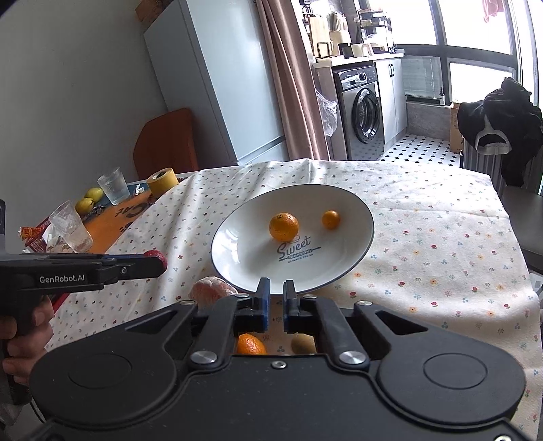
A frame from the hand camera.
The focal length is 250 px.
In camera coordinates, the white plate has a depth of 34.2 cm.
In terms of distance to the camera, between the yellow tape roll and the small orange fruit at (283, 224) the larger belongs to the yellow tape roll.
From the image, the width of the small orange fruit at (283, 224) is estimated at 4.0 cm.
